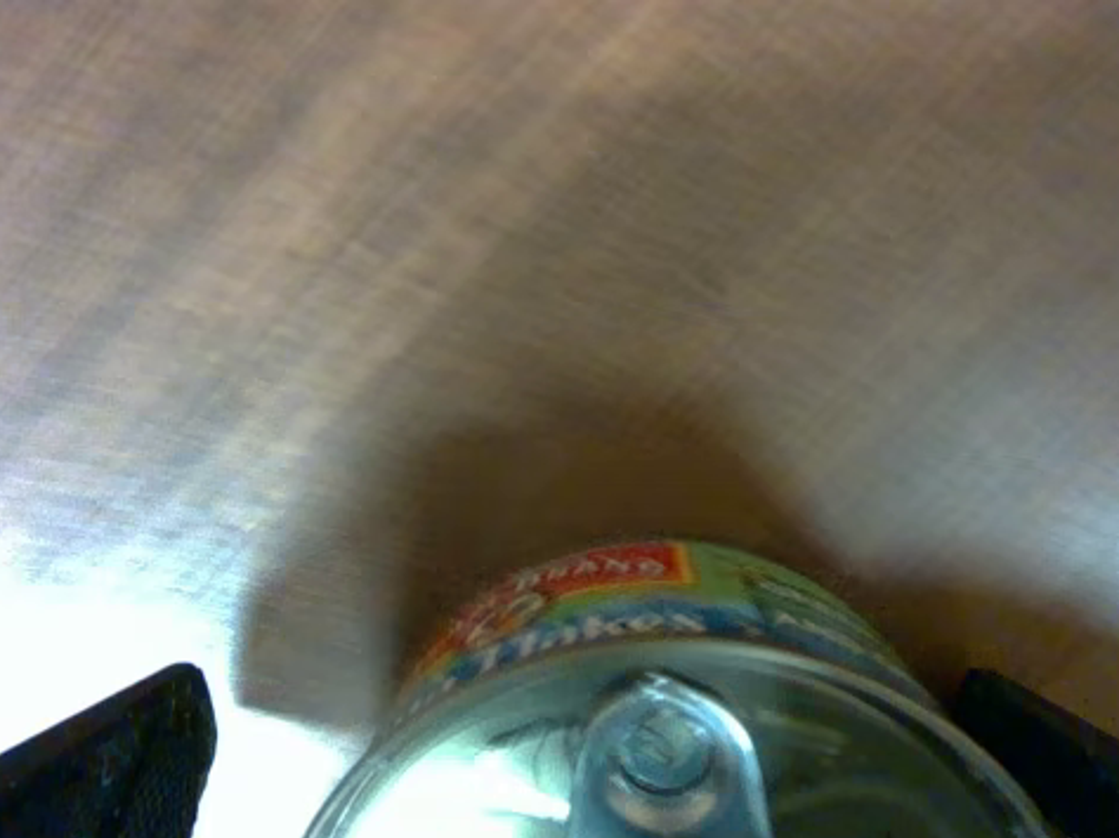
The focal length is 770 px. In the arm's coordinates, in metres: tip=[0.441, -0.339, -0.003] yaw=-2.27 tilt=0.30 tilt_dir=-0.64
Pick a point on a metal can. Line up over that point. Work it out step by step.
Metal can: pixel (659, 699)
Where the gripper would land: (579, 703)
Error right in the picture: about 0.008 m
Error up in the picture: about 0.012 m
Picture right, in the arm's axes = (cos(yaw), sin(yaw)) = (cos(-2.27), sin(-2.27)) = (-0.644, -0.765)
Picture up, in the arm's axes = (-sin(yaw), cos(yaw)) = (0.765, -0.644)
Move = error right * picture right + error up * picture up = 0.008 * (-0.644, -0.765) + 0.012 * (0.765, -0.644) = (0.004, -0.014) m
New position = tip + move = (0.441, -0.339) + (0.004, -0.014) = (0.445, -0.353) m
Length of the move = sqrt(0.004^2 + (-0.014)^2) = 0.015 m
Lined up before moving (within 0.02 m)? 0.015 < 0.02, so yes
